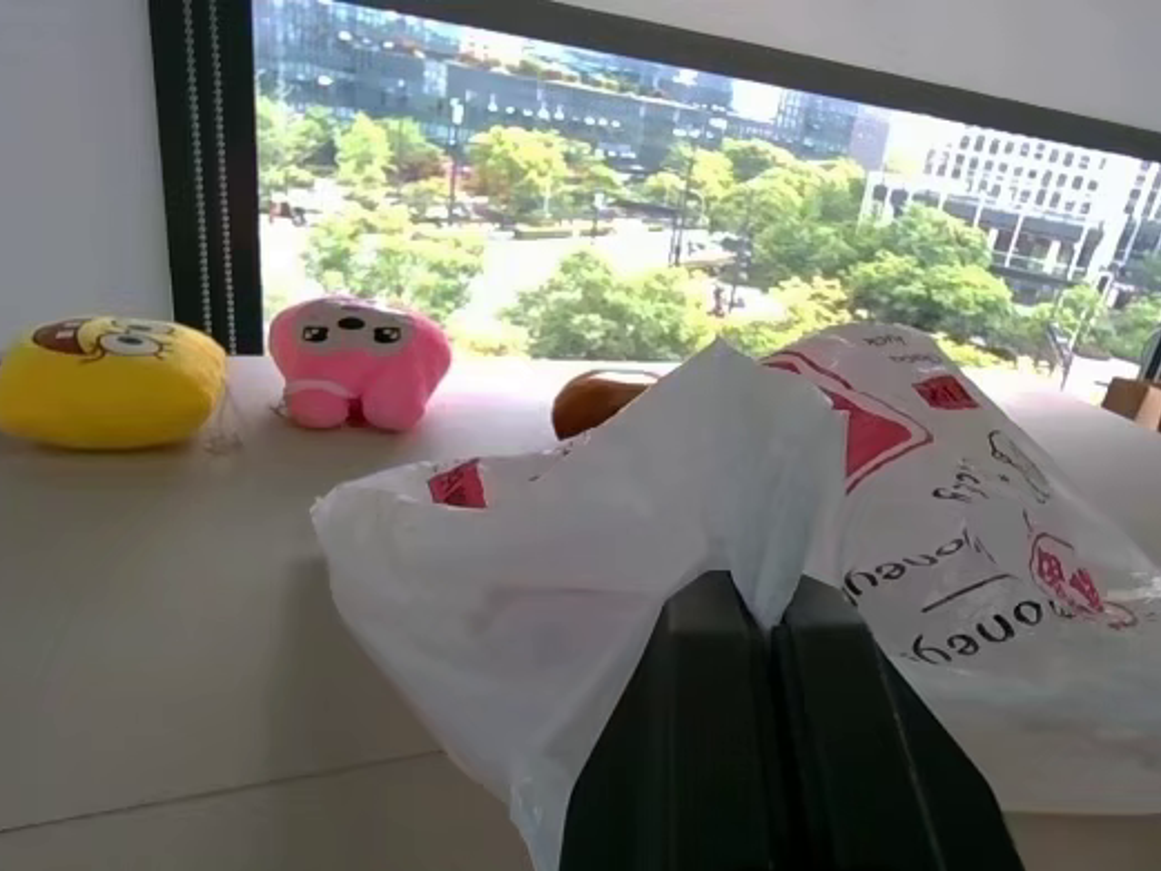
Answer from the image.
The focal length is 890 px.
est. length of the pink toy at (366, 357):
9.4 cm.
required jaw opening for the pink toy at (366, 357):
6.3 cm.
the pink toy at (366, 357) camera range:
48.1 cm.
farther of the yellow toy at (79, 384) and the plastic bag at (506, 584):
The yellow toy.
